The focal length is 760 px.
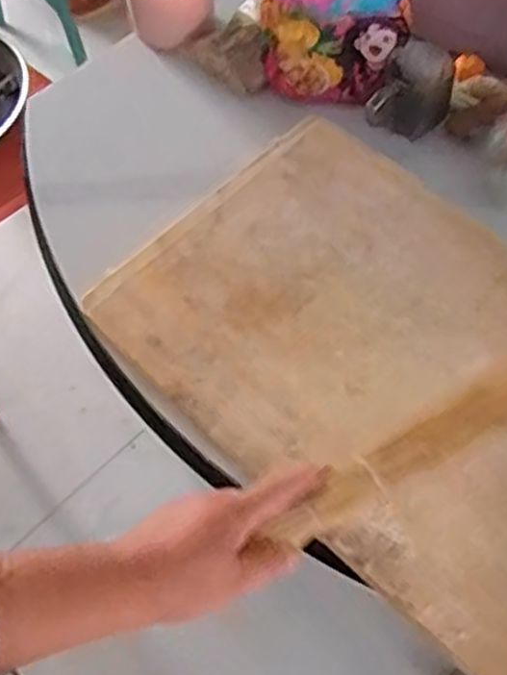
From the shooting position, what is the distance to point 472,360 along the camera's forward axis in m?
0.657

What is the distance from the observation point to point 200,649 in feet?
4.021

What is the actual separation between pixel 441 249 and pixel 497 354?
11.2 centimetres

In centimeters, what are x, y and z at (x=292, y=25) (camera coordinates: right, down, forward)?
(4.1, -32.5, 76.3)

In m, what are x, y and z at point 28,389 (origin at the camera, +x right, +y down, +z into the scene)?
(-0.412, 0.094, 1.425)

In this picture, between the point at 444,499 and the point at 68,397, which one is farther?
the point at 68,397

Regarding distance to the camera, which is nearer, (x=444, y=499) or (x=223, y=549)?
(x=223, y=549)

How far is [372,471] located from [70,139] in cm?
49.9

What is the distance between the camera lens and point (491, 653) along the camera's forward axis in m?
0.544

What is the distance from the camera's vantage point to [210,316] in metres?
0.680

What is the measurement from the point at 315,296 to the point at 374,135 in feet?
0.657

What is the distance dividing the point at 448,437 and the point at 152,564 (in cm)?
24.2

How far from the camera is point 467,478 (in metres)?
0.602

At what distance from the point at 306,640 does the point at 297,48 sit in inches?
34.99

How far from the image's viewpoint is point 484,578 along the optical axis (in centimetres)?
57.1

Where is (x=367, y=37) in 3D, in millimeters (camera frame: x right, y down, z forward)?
(119, -314, 766)

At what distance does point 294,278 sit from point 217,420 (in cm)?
15.6

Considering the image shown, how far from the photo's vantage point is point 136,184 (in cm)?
78.0

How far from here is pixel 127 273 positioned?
0.707m

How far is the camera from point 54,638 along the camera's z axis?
0.415m

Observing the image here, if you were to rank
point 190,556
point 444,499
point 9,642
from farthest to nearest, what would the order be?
point 444,499 → point 190,556 → point 9,642

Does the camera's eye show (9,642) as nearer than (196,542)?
Yes

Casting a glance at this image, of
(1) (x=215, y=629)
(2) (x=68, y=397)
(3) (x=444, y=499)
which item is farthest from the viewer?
(2) (x=68, y=397)
